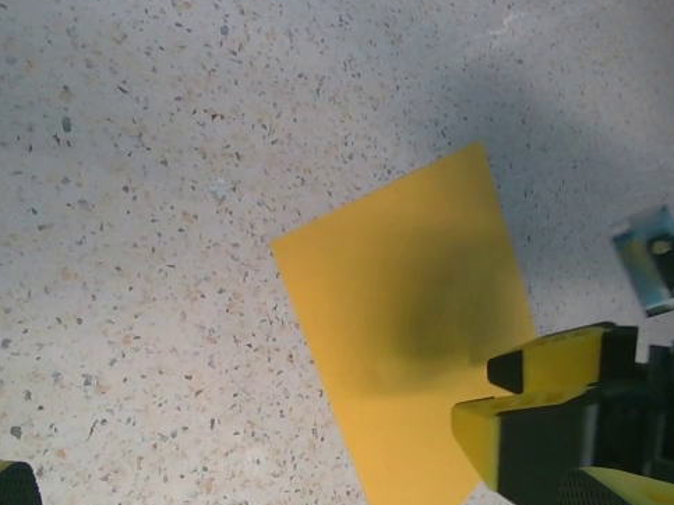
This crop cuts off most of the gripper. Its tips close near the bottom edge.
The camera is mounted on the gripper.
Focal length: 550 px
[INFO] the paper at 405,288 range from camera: 29.8 centimeters
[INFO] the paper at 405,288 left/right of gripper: Right
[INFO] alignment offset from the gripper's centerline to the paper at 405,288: 5.9 centimeters to the right, 6.1 centimeters down
